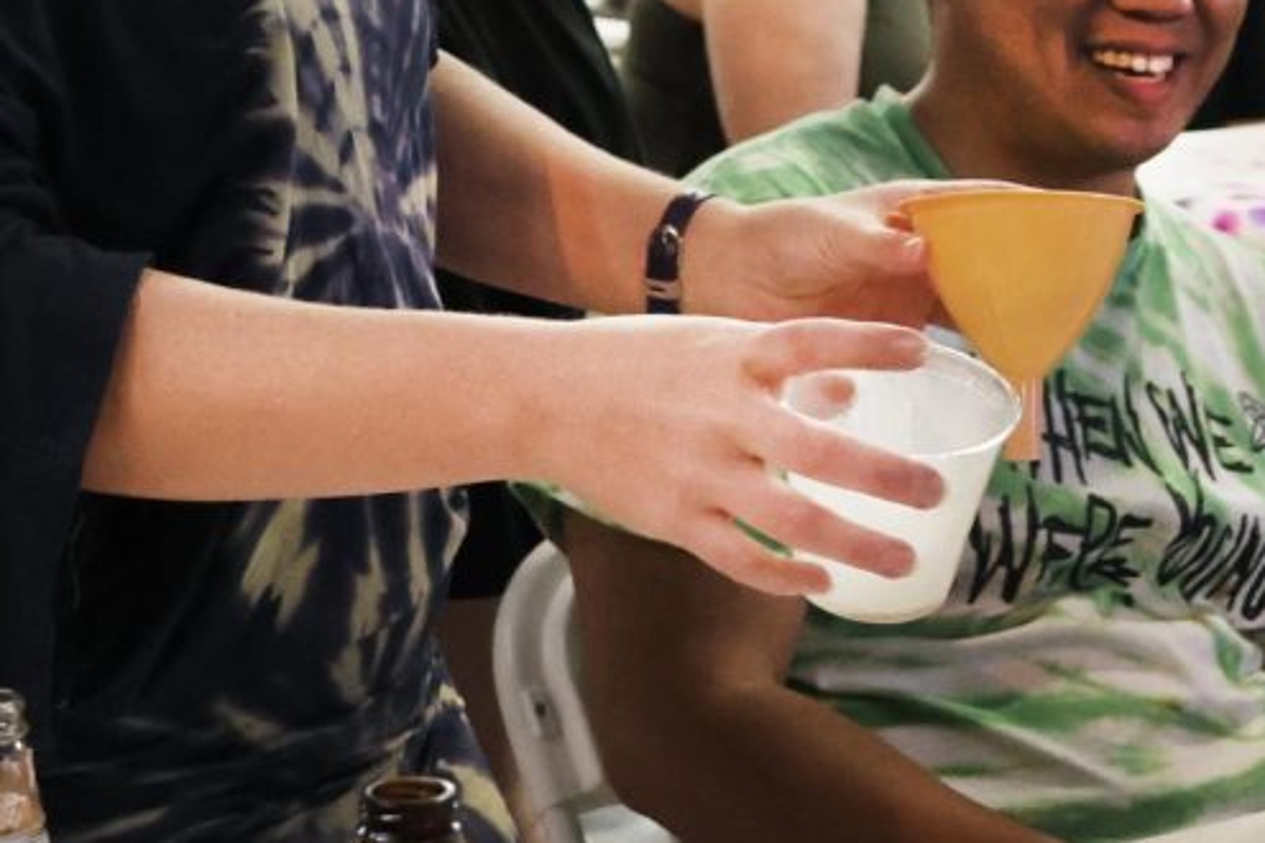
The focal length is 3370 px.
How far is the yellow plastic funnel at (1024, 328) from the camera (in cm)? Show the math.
Edges: (1015, 186), (1015, 460)
Physical size ≈ 13.2 cm
Size in pixels = 460 - 186 = 274 px
Depth = focal length × physical size / size in pixels = 3370 × 13.2 / 274 = 162.4 cm
